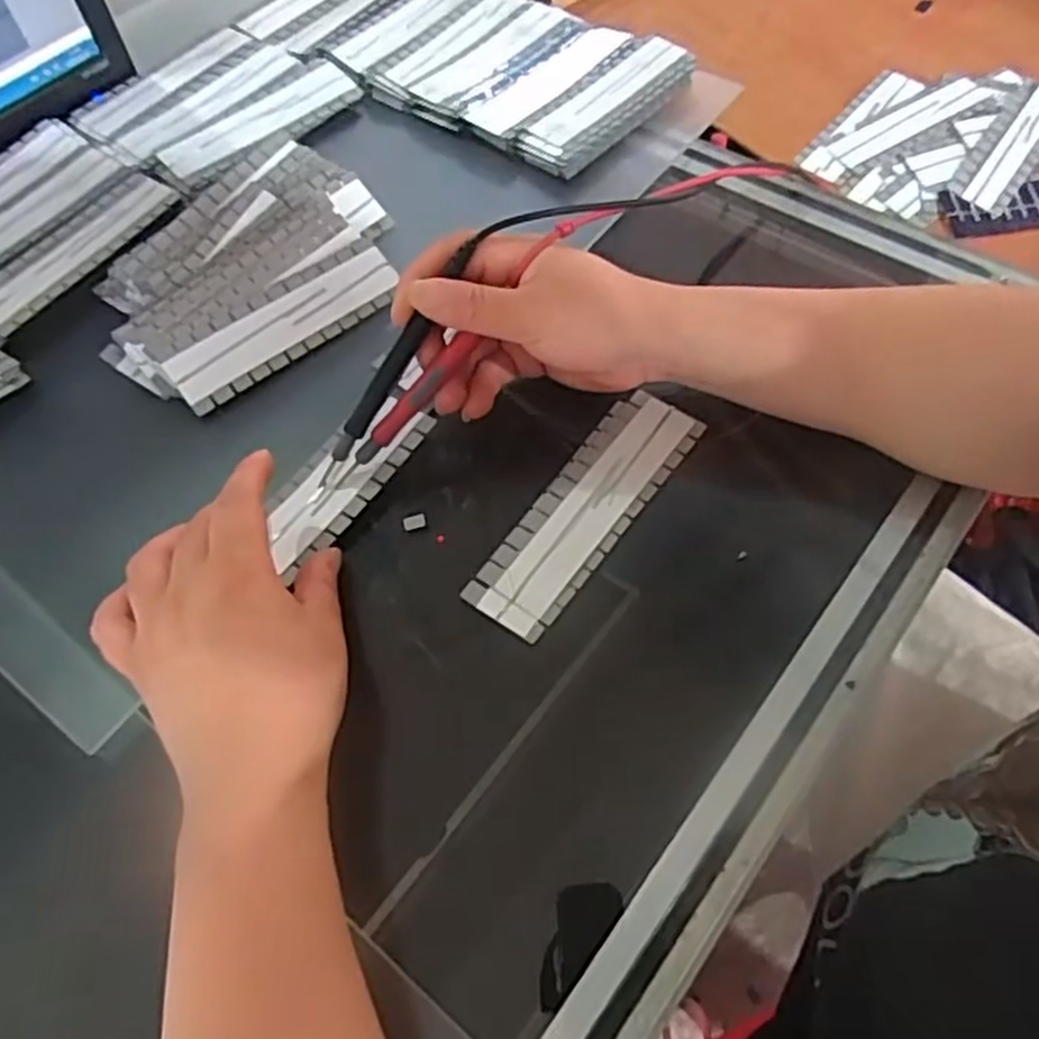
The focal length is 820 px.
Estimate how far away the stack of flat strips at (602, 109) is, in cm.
50.2
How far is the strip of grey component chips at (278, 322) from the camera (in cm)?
41.6
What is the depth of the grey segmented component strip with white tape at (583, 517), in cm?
37.3
